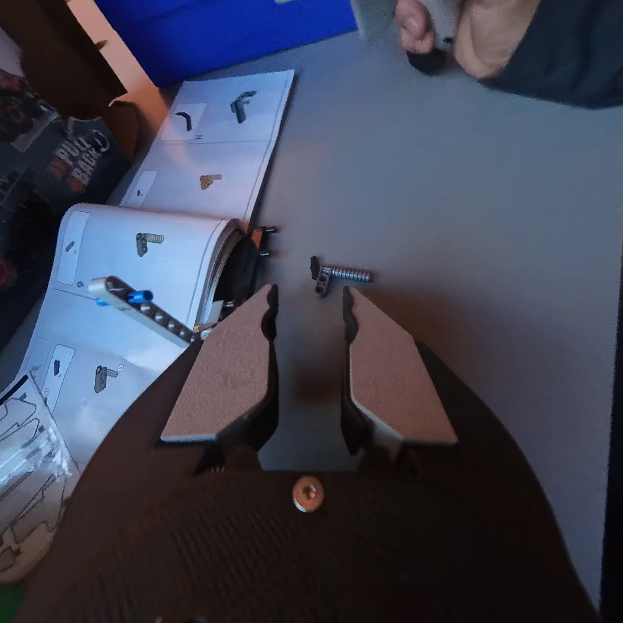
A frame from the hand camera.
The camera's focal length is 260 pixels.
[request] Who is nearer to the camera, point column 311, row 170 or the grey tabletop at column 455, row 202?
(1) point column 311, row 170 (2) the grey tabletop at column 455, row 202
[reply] (2)
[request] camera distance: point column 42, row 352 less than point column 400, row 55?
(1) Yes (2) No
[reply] (1)
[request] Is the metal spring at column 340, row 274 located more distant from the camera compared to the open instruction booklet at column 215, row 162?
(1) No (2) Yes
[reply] (1)
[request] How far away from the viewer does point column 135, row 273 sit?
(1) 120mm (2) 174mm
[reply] (2)
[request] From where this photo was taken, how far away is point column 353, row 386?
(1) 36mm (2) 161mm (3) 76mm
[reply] (3)
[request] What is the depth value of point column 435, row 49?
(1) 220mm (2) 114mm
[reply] (1)
